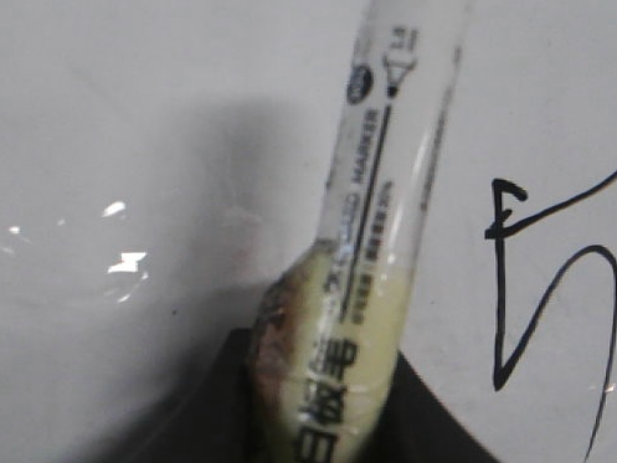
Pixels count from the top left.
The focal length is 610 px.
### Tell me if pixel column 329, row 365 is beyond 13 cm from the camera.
no

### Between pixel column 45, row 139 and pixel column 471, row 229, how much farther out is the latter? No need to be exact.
5 cm

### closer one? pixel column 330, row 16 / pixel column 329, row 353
pixel column 329, row 353

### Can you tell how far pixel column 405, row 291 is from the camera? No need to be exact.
8 cm

